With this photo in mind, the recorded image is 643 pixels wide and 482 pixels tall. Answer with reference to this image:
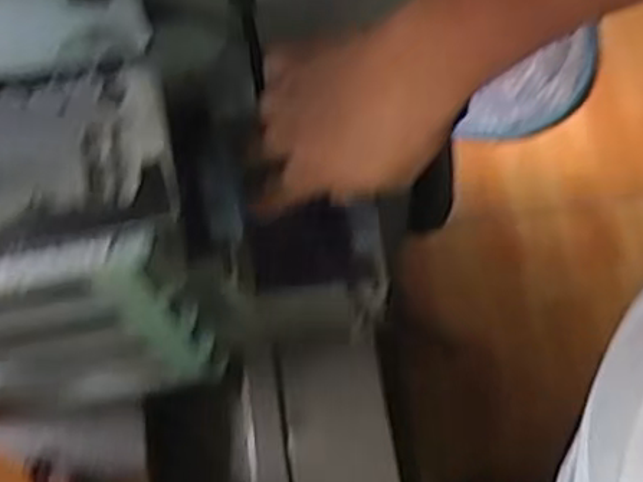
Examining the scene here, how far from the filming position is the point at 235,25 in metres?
0.491

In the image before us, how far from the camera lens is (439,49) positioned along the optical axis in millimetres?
400

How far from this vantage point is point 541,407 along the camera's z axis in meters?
1.187

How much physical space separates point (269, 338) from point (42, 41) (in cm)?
29.3

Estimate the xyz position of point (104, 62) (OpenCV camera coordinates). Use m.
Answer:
(-0.117, -0.097, 0.476)

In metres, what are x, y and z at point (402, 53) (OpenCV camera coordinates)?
(0.038, -0.088, 0.405)

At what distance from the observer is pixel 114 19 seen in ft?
1.511

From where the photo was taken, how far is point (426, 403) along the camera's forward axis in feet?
3.864

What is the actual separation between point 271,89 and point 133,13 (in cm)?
8.4

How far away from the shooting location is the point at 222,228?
1.814 ft

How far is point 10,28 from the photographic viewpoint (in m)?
0.450

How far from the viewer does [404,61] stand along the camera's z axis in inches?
16.01

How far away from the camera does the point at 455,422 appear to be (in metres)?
1.176

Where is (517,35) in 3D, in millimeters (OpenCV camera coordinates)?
(90, -95, 393)
